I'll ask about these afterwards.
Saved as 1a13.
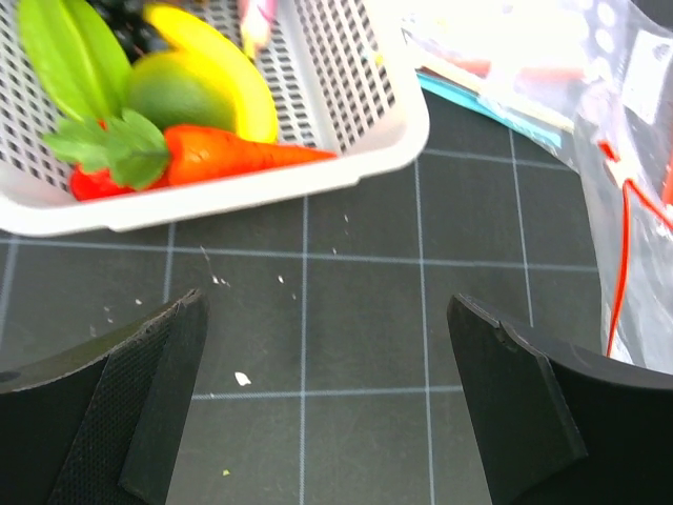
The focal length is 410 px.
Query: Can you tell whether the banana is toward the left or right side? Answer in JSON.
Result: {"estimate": "left"}
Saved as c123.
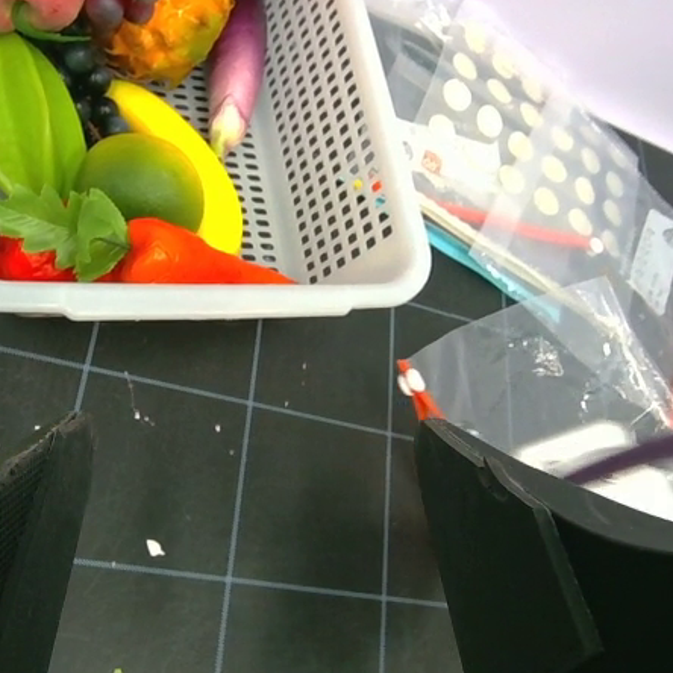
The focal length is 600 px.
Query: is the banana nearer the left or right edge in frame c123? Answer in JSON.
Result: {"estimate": "left"}
